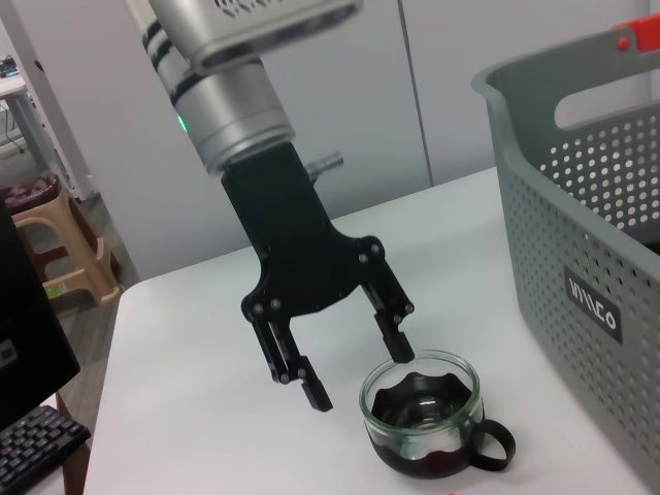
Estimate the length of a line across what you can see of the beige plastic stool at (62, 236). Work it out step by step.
Actual size ≈ 46.3 cm
Opposite edges: (36, 181), (88, 290)
Apparent size = √((88 - 36)² + (290 - 181)²) = 121 px
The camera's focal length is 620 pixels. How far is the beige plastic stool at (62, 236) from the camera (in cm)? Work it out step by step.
Depth = focal length · actual size / apparent size = 620 · 46.3 / 121 = 237.2 cm
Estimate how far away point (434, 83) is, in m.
0.725
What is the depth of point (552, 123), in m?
0.464
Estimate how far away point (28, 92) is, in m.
3.487
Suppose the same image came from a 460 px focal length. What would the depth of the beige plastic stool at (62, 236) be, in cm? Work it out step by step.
Depth = focal length · actual size / apparent size = 460 · 46.3 / 121 = 176.0 cm
